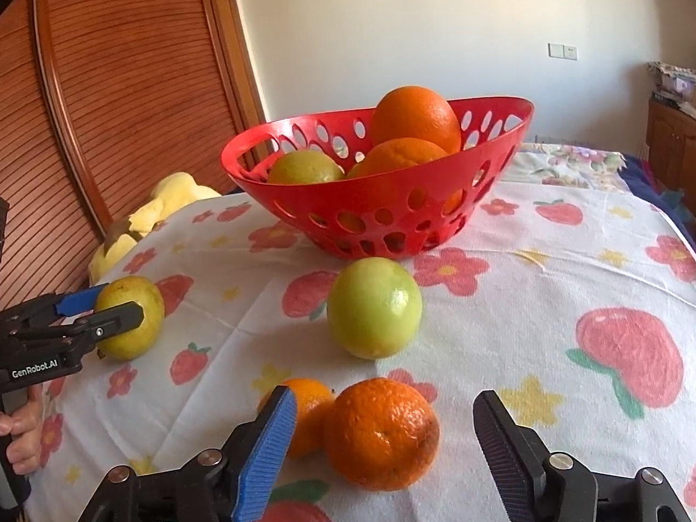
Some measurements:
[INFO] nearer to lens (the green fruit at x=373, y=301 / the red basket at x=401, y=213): the green fruit
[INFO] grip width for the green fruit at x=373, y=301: 5.1 cm
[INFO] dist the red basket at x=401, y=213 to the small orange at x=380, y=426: 12.0 cm
